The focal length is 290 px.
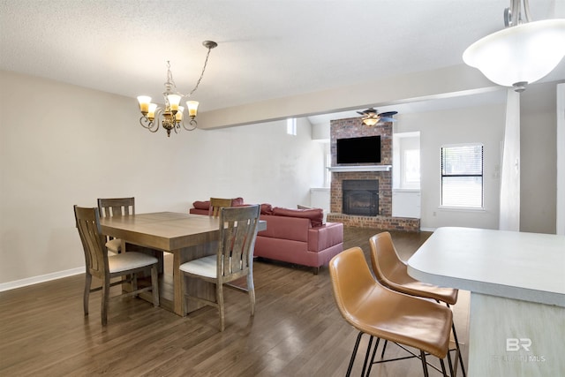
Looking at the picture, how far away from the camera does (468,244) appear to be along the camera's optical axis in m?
1.47

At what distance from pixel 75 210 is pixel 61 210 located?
168 cm

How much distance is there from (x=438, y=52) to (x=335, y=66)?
105 cm

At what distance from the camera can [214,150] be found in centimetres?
596

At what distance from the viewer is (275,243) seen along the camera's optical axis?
4.25 meters

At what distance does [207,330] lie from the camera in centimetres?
243

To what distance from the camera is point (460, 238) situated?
5.29ft

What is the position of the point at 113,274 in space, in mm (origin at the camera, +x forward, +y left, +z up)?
(2537, 1460, -739)

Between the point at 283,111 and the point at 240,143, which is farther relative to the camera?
the point at 240,143

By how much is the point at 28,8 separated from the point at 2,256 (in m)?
2.80

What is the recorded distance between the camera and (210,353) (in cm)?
211

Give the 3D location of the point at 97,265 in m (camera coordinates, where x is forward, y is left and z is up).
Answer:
(2.57, 1.62, -0.67)

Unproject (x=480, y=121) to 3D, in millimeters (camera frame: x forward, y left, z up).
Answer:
(6512, -4392, 1487)

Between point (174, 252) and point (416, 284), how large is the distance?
2014 millimetres

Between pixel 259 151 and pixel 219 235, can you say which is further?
pixel 259 151

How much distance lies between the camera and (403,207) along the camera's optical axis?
7.48 meters

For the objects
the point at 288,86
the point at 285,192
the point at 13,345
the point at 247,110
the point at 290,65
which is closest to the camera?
the point at 13,345

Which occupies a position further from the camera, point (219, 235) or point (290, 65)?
point (290, 65)

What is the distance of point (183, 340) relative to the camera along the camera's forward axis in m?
2.29

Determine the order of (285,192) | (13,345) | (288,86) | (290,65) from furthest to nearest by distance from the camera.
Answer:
1. (285,192)
2. (288,86)
3. (290,65)
4. (13,345)

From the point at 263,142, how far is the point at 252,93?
2.83 m

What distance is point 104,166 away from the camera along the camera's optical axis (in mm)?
4289

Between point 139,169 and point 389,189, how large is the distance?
5.95 metres
